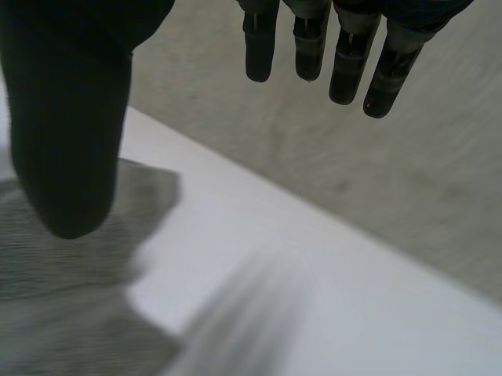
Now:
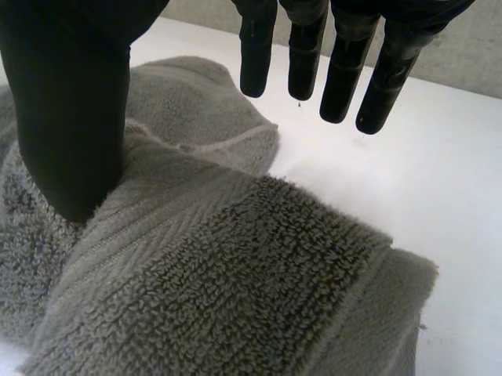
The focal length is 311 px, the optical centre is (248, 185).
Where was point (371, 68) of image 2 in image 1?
[291, 195]
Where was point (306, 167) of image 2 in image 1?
[213, 301]
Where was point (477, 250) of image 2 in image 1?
out of view
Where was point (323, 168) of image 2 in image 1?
[229, 305]
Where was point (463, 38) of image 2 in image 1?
[362, 191]
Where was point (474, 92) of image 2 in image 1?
[368, 235]
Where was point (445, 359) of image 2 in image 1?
out of view
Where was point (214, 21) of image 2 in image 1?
[160, 115]
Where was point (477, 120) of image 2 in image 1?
[367, 265]
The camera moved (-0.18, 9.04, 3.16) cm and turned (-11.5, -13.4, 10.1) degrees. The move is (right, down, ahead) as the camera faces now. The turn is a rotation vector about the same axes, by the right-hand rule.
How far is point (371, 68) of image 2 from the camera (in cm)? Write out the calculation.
Match in image 1: (291, 195)
Lens distortion: small
Corrected for the turn = (291, 195) rotated by (11.5, 13.4, -10.1) degrees = (366, 116)
Disparity in y = 116 - 68 = 48 px
Pixels from centre = 116 - 185 = -69 px
Depth = (focal length * move down - pixels from centre * move ahead) / disparity = (311 * 9.04 - (-69) * 3.16) / 48 = (2811.44 - (-218.04)) / 48 = 3029.48 / 48 = 63.1 cm
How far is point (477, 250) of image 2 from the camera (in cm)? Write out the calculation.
Match in image 1: out of view, so can't triangulate
Estimated depth ≈ 30.5 cm
